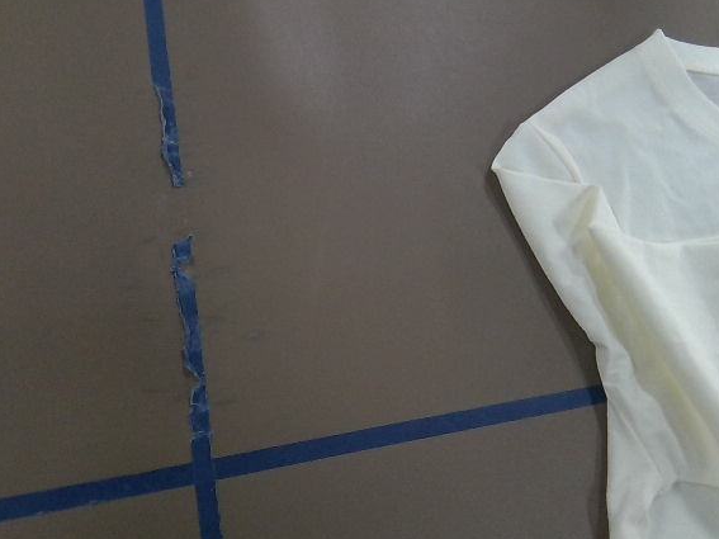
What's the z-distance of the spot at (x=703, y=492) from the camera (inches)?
12.4 in

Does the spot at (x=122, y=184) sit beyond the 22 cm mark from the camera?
yes

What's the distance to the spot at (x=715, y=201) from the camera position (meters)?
0.370 m

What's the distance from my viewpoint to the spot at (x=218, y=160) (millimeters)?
317 mm

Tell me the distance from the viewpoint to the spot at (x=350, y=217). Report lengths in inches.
12.7 in

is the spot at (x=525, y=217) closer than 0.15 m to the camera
no

